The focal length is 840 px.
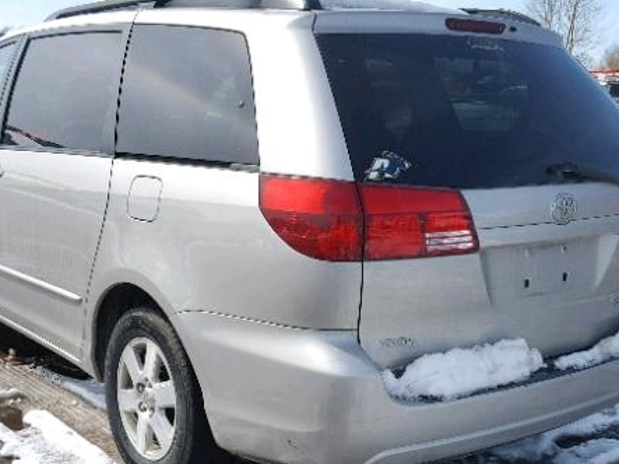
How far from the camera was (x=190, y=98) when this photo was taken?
3011 millimetres

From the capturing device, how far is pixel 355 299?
244 centimetres

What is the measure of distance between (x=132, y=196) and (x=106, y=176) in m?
0.22

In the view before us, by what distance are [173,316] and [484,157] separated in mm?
1151

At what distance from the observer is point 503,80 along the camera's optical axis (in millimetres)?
2984

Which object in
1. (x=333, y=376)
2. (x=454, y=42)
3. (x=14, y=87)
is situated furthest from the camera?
(x=14, y=87)

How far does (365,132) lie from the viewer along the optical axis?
2.57 meters

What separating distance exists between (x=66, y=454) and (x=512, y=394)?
1.87 m

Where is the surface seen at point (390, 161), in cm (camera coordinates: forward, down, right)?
(254, -21, 24)

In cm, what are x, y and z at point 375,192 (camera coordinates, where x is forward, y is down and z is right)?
(248, -12, 19)

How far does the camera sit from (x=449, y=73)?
2.84 metres

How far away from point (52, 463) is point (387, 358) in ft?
5.39

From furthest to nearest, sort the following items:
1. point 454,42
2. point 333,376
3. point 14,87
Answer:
point 14,87, point 454,42, point 333,376

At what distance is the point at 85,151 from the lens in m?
3.43

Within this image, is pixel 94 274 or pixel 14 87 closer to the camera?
pixel 94 274

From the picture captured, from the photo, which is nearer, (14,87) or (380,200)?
(380,200)

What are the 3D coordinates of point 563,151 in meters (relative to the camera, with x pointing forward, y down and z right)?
(2.93, -0.28, 0.87)

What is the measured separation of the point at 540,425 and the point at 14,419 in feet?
7.75

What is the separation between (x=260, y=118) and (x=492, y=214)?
789 millimetres

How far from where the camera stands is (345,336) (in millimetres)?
2449

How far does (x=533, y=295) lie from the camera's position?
2755 millimetres

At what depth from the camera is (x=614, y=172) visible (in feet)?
9.94

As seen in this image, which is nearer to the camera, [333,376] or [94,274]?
[333,376]
